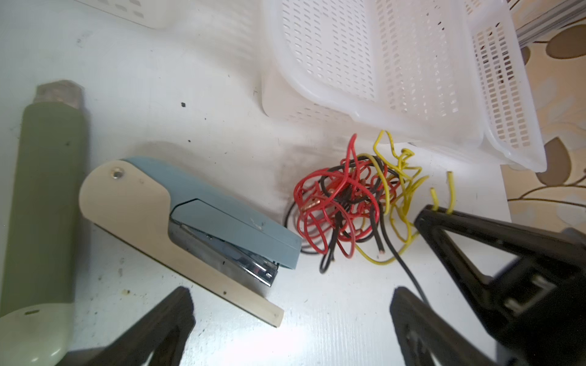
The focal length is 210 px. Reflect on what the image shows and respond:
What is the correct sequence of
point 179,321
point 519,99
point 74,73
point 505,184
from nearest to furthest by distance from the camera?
point 179,321 < point 74,73 < point 519,99 < point 505,184

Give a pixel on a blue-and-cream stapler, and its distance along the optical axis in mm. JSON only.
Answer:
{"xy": [190, 218], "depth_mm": 138}

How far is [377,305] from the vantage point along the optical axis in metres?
0.249

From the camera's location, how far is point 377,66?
1.053ft

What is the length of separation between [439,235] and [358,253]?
0.109 meters

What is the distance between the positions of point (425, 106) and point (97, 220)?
0.339 meters

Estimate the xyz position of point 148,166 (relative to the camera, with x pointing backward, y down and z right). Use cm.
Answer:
(-13.2, -1.0, -9.3)

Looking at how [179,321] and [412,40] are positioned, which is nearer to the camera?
[179,321]

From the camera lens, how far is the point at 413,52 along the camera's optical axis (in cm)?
28.5

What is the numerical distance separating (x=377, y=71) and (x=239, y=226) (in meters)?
0.308

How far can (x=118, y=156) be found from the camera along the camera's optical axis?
153 mm

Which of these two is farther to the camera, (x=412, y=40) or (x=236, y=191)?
(x=412, y=40)

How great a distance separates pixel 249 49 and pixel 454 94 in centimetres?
24.5

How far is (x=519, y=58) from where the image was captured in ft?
1.259

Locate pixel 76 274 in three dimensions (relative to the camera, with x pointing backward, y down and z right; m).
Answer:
(-0.132, 0.056, -0.140)

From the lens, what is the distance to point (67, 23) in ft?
0.499

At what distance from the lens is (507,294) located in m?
0.123

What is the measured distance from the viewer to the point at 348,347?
21.9 cm
